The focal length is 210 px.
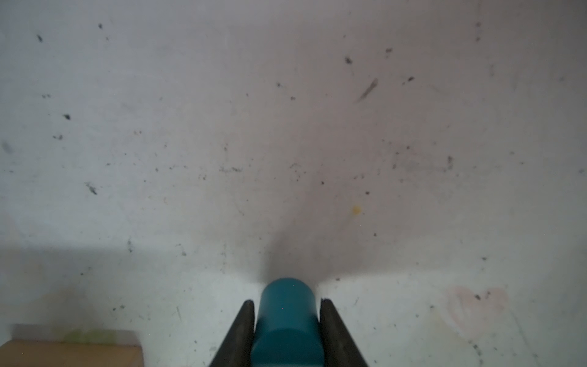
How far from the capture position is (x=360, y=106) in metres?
0.090

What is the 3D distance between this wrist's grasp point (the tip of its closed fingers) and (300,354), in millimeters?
19

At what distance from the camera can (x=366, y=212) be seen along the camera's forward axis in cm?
10.0

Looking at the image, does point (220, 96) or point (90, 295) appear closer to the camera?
point (220, 96)

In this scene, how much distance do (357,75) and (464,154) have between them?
60 mm

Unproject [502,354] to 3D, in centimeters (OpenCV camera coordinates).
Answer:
(12.5, 8.6, 11.9)

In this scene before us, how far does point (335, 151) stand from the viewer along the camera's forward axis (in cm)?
9.4

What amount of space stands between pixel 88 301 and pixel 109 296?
0.012 metres

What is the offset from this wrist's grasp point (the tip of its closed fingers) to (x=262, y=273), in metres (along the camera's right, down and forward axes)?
(-0.012, -0.012, 0.013)

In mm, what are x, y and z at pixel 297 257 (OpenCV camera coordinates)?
(5, 30, 106)

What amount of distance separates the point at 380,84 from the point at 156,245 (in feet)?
0.416

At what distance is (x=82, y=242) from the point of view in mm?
104

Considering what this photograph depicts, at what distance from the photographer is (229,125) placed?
0.092m

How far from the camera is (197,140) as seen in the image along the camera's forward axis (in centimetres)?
9.3

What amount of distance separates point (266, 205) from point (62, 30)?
0.349 ft

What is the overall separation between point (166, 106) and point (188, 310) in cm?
9.8

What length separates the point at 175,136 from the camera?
9.3cm

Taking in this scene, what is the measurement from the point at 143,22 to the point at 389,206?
0.129 meters

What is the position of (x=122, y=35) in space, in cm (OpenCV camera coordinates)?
(-6.7, -6.1, 8.4)

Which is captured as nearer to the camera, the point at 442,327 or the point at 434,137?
the point at 434,137

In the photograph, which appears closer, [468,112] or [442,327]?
[468,112]

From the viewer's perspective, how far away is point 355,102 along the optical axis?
0.089 meters

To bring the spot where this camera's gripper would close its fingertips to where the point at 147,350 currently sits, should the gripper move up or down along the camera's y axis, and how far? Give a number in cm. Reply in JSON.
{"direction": "down", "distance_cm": 3.4}

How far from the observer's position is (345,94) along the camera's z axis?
0.089 meters

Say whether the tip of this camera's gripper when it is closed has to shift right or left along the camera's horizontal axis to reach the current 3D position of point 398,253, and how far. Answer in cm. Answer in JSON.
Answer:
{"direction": "right", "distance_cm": 5.7}
